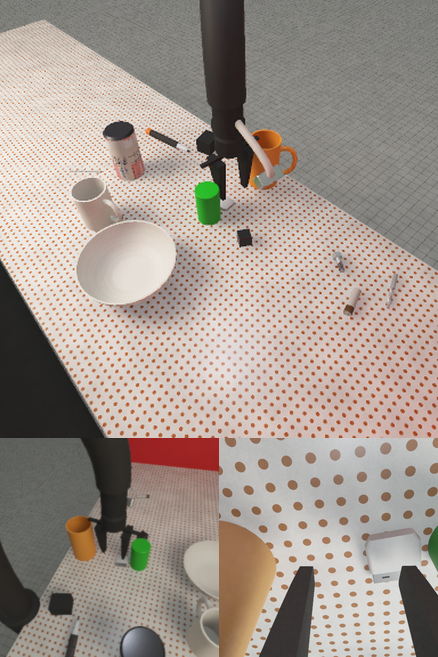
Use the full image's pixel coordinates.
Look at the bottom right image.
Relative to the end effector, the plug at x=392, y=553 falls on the right.
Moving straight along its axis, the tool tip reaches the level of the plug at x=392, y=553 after 0.012 m.
